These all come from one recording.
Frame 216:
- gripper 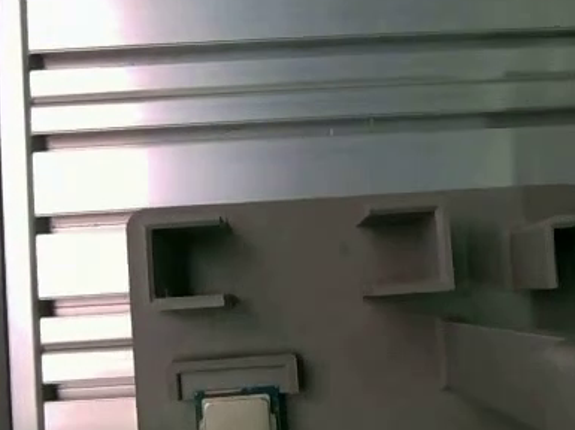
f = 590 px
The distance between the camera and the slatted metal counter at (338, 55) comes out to 29.8 centimetres.
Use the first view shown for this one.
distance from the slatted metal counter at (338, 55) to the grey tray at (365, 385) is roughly 16.0 centimetres
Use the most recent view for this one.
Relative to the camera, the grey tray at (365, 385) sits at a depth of 26.9 centimetres.
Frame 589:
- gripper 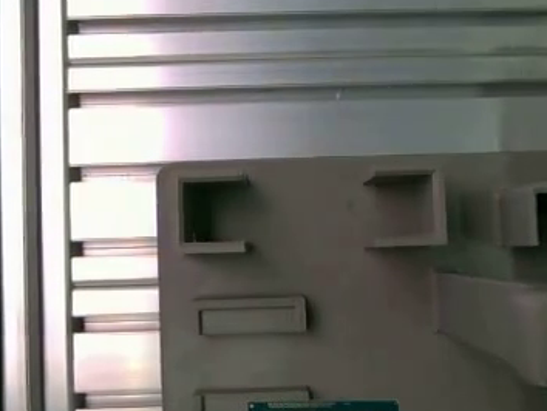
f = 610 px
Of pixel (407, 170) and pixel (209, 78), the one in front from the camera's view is pixel (407, 170).
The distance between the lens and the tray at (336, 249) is 31.8 centimetres.
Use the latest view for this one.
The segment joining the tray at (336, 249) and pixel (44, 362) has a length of 16.5 centimetres.
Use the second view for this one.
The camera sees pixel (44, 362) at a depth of 32.3 centimetres.
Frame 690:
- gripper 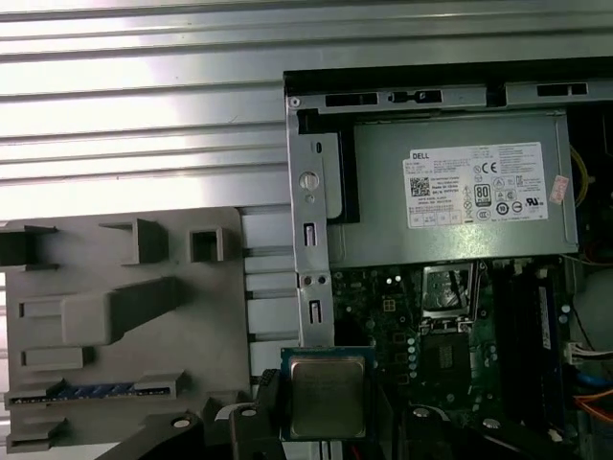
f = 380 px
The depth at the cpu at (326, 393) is 14.4 centimetres.
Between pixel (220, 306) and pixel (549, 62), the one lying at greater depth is pixel (220, 306).
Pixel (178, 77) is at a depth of 36.1 centimetres.
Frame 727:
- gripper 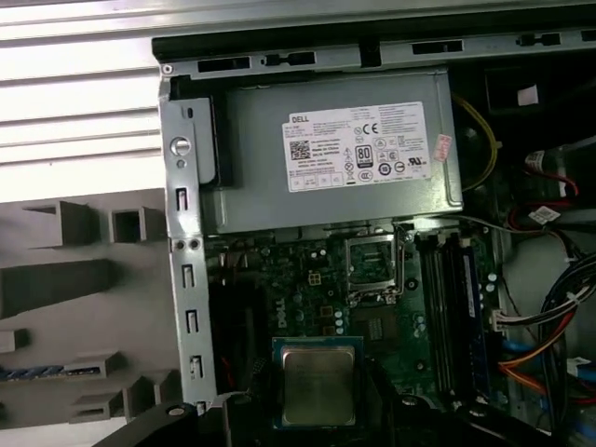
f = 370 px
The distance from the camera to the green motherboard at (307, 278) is 33.7 centimetres.
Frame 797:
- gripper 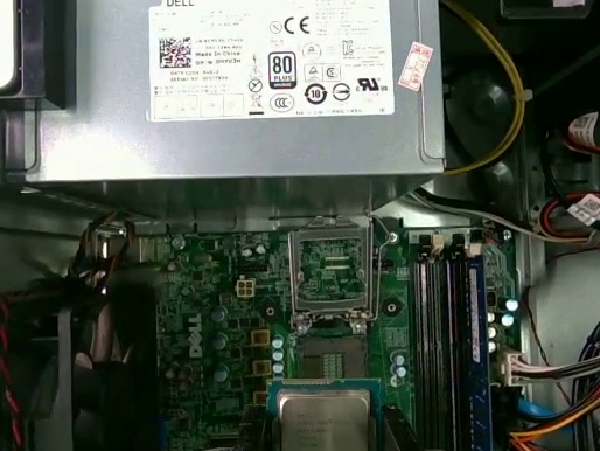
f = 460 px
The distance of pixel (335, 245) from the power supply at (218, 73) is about 16.0 centimetres.
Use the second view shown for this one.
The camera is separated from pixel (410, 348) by 31.5 centimetres.
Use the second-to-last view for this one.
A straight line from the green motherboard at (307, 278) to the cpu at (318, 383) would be 19.3 centimetres long.
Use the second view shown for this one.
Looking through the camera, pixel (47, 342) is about 32.2 centimetres away.
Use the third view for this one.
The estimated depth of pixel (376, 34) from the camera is 36.8 centimetres.
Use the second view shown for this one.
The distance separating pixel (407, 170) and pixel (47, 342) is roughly 20.6 centimetres.
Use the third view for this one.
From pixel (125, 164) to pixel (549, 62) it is 34.0 centimetres.
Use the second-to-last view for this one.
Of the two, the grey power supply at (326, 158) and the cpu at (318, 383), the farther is the grey power supply.
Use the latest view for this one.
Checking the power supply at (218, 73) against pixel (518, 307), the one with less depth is the power supply at (218, 73).
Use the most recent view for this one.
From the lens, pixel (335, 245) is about 28.8 centimetres away.
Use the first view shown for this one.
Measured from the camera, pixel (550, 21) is 30.2 centimetres away.
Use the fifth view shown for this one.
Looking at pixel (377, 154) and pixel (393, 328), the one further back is pixel (393, 328).
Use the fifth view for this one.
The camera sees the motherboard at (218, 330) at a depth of 28.3 centimetres.
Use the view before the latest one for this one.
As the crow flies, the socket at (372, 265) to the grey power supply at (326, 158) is 16.7 centimetres.
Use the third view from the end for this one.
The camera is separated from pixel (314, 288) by 18.6 centimetres.
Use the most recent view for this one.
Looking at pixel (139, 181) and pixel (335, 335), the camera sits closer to pixel (139, 181).
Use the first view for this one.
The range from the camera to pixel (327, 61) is 29.8 centimetres.
